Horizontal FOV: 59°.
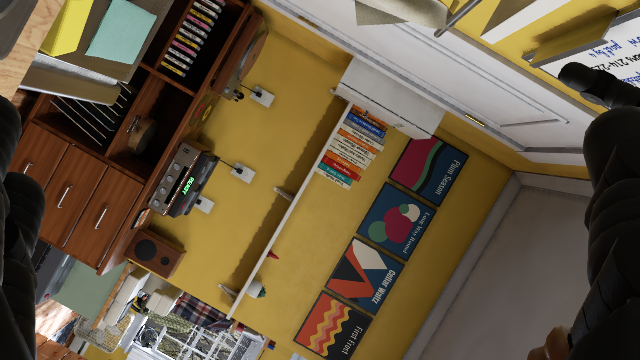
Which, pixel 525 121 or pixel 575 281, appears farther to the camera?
pixel 575 281

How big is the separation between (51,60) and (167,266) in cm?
201.4

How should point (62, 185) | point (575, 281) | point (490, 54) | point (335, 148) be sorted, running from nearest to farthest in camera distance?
point (490, 54), point (575, 281), point (62, 185), point (335, 148)

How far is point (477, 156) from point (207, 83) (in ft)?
4.81

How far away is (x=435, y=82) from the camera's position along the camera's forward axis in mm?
2051

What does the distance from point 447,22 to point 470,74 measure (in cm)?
61.3

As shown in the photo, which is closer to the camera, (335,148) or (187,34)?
(187,34)

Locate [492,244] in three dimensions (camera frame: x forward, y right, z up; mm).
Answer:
(2976, 903, -337)

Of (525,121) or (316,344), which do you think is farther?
(316,344)

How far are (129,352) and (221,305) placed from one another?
401.4 centimetres

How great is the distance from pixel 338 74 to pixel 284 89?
0.30m

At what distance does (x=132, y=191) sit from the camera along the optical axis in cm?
259.6

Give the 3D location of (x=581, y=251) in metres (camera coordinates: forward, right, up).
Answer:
(2.138, 0.983, -0.269)

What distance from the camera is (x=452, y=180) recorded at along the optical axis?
3038 mm

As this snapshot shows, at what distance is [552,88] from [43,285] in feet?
8.21

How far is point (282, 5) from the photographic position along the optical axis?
2269mm

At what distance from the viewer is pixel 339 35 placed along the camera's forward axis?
7.312ft

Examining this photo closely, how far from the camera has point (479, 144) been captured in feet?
9.44

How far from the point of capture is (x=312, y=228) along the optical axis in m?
3.06

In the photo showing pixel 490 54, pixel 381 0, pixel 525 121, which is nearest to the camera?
pixel 381 0

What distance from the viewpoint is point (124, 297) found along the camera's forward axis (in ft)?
10.22

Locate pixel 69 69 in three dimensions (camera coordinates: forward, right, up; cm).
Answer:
(103.2, -45.4, 20.0)

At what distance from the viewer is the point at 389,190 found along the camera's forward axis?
3.04m
